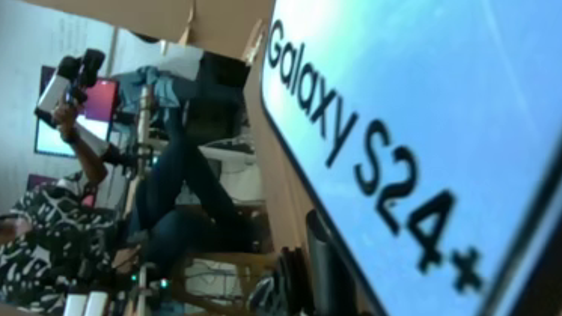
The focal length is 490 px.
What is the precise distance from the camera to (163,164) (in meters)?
2.259

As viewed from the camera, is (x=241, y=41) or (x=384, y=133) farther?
(x=241, y=41)

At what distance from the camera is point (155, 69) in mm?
4209

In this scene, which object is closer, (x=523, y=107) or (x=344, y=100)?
(x=523, y=107)

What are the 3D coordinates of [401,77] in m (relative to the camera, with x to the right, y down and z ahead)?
(0.012, -0.008, 0.048)

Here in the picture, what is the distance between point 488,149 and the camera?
0.036 meters

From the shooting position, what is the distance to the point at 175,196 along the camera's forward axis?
2.232m

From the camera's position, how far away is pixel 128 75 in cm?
411.7

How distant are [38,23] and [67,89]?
1349 mm

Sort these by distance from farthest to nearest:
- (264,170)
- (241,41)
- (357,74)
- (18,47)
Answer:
(18,47) → (241,41) → (264,170) → (357,74)

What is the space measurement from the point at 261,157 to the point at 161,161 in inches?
64.99

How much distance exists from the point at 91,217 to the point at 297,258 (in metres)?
1.775

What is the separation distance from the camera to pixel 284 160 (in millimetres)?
605

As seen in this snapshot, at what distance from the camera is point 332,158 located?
0.062 metres

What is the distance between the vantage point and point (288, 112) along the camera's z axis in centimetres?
7.9

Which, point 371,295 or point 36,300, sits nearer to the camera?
point 371,295

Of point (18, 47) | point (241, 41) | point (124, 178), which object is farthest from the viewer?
point (18, 47)

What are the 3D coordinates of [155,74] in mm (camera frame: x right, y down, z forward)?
(-1001, -683, 4172)

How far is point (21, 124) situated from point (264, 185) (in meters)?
3.047

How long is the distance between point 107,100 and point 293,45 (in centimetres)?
313.1

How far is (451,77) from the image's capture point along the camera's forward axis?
0.040m

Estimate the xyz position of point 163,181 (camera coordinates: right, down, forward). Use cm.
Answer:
(-50.2, 10.2, 222.3)

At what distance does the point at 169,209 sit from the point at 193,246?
23.9cm
